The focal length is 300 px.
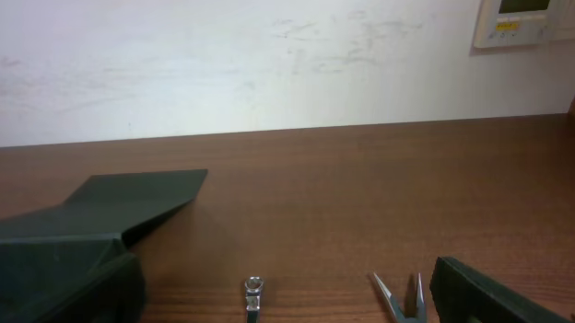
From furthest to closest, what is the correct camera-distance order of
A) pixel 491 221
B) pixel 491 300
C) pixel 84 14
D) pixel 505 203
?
pixel 84 14 > pixel 505 203 > pixel 491 221 > pixel 491 300

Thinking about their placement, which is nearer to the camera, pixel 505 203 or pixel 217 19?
pixel 505 203

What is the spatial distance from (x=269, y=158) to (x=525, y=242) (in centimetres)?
36.3

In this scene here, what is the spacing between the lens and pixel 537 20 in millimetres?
512

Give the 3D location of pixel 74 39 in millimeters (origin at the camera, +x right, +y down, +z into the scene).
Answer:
(-393, -226, 544)

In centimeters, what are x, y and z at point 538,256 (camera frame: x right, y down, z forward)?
(25.5, 9.6, 30.2)

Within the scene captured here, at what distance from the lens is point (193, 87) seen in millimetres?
592

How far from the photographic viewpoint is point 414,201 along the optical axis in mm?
391

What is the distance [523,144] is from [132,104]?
731mm

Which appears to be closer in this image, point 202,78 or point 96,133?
point 202,78

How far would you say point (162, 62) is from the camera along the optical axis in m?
0.568

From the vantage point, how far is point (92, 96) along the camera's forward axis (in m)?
0.596

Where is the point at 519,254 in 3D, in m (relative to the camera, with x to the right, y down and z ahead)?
(0.239, 0.096, 0.306)

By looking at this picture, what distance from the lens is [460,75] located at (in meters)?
0.570

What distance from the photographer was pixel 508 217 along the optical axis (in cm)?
35.4

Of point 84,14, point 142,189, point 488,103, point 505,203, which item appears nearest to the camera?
point 505,203

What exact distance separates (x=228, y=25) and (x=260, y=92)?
5.28 inches

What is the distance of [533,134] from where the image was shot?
533 millimetres

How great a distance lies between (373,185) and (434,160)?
0.127 m

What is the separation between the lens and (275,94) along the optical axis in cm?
59.8

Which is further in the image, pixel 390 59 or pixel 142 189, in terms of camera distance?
pixel 390 59

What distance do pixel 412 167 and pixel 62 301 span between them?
1.535 ft

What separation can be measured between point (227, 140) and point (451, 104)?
0.455 meters
